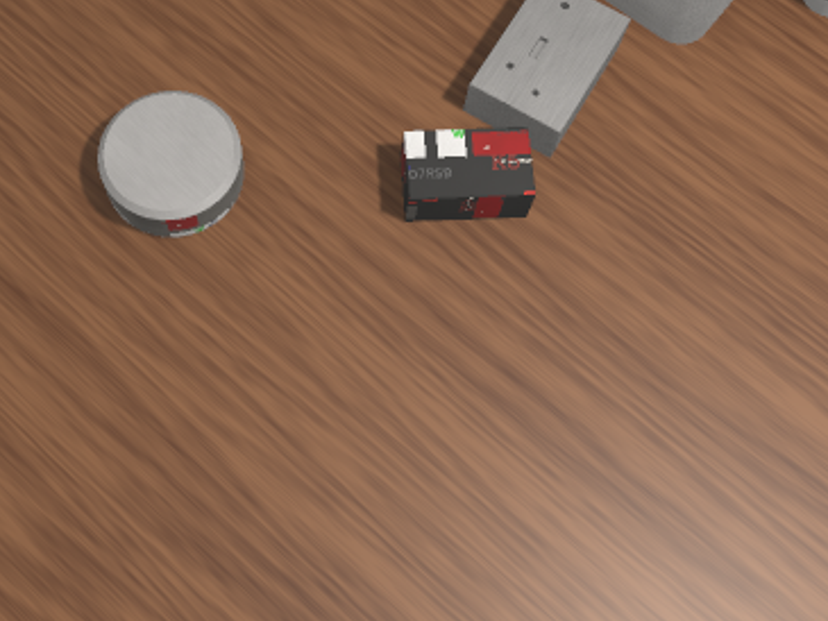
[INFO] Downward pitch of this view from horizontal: 71 degrees
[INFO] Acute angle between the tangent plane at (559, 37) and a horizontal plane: 1 degree
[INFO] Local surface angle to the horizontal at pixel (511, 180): 0 degrees
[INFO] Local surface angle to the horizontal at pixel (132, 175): 0 degrees
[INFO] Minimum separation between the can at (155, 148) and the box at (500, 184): 97mm
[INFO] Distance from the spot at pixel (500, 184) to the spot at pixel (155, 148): 203mm
